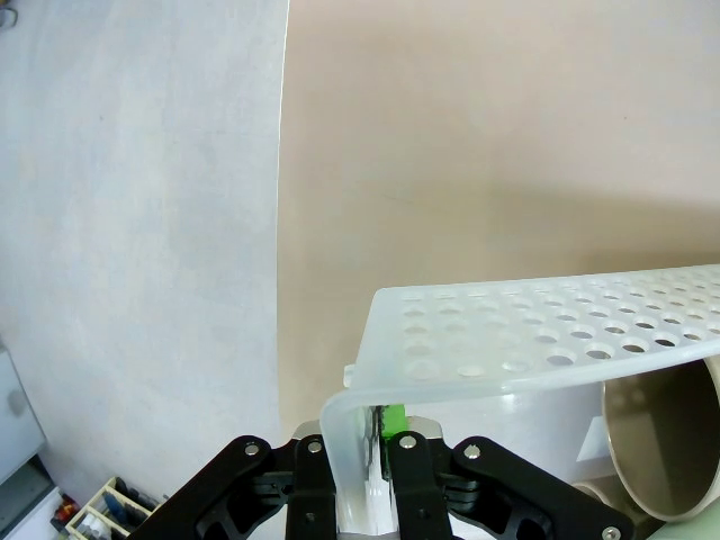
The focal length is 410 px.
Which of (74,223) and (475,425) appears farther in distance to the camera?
(74,223)

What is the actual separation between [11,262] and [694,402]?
9.299 feet

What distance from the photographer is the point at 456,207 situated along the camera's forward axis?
19.3 cm

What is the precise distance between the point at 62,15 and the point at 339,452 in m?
2.078

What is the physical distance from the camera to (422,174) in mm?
192

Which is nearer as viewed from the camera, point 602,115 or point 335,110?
point 602,115

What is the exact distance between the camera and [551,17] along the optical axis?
144 mm

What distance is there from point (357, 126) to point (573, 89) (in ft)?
0.347

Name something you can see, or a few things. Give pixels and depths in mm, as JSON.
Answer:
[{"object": "tan-brown cup", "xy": [663, 449], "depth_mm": 162}]

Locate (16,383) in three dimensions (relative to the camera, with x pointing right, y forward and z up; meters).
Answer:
(-2.717, 2.311, -0.848)

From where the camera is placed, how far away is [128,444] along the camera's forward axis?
2.054 metres

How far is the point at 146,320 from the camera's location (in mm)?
1573

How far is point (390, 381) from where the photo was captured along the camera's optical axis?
99 millimetres

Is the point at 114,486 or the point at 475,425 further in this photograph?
the point at 114,486

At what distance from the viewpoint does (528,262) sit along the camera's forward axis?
192mm

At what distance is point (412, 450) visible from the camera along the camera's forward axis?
0.097 meters

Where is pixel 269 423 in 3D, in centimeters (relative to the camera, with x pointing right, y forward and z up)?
(-37.3, 158.2, -61.0)

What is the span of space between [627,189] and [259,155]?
3.744 ft
